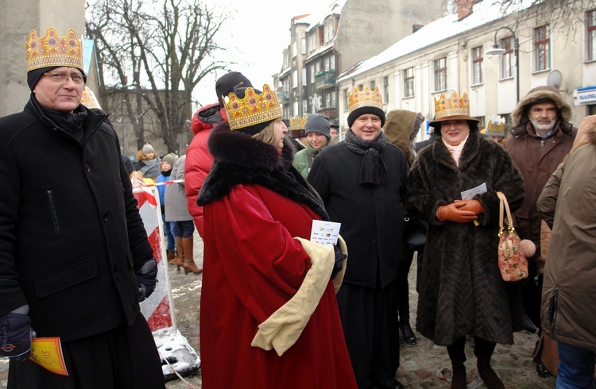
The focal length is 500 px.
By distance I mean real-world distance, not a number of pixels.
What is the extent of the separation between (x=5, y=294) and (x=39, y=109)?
2.65ft

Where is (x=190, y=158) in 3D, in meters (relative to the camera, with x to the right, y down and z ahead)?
(-0.85, -0.29, 3.97)

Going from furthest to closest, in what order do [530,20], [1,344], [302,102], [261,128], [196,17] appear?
[302,102], [196,17], [530,20], [261,128], [1,344]

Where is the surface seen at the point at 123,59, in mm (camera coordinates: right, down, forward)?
(-8471, -6580, 24438)

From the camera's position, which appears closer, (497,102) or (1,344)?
(1,344)

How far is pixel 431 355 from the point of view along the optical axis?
4.34 metres

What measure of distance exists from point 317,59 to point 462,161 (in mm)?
41691

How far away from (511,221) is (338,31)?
1509 inches

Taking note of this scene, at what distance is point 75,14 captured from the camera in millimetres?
10914

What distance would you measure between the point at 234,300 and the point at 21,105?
7.68 metres

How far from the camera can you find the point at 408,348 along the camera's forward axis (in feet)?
14.8

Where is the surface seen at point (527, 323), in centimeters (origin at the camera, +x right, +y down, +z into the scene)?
(220, 124, 482)

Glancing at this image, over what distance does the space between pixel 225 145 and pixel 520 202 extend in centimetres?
222

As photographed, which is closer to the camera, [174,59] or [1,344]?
[1,344]

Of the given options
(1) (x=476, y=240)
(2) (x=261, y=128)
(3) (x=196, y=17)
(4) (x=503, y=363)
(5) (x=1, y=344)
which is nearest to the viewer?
(5) (x=1, y=344)

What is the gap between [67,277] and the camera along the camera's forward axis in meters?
2.21

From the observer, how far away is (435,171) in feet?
12.1

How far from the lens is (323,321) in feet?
8.00

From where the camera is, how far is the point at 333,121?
38.0 meters

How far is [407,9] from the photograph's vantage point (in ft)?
129

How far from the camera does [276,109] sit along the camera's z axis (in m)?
2.55

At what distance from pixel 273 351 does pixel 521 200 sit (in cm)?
218

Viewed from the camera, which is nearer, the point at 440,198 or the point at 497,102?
the point at 440,198
